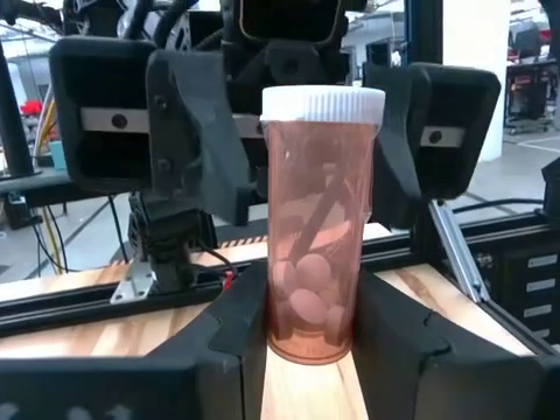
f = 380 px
1. Give me the depth of pixel 366,193. Report lengths in centimetres.
8.4 centimetres
2. For this image, determine the depth of pixel 41,162. Report lengths in centimetres.
84.5 centimetres
3. Which lies at a shorter distance from the camera: pixel 341,23 or pixel 273,317?
Pixel 273,317
4. Find the distance between pixel 203,348 and pixel 366,193. Report lengths in centimetres.
4.7 centimetres
5. Depth of pixel 307,351 from the viewer, in centimetres?
8.7 centimetres
6. Depth to pixel 270,275, please. Report lengths in centimetres.
9.1 centimetres
